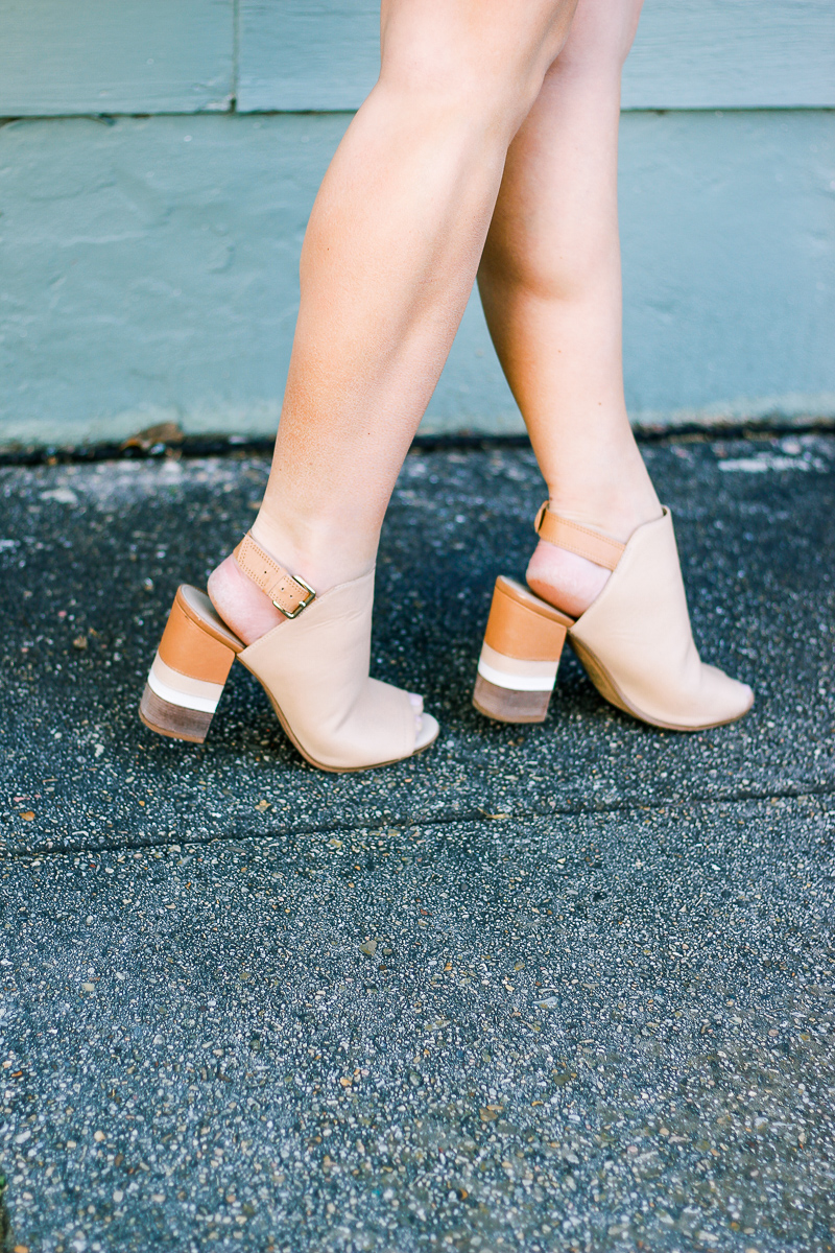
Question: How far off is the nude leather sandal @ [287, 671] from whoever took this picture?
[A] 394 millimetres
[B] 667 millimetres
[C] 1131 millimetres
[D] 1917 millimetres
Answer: C

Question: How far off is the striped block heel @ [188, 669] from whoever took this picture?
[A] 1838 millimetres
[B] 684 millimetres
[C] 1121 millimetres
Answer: C

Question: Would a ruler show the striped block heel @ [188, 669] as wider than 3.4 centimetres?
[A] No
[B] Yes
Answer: B

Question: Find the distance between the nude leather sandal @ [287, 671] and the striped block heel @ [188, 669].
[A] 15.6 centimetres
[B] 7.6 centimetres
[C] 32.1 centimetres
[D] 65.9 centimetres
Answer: B

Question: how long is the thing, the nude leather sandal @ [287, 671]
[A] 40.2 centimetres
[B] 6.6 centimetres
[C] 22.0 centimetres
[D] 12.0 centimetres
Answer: C

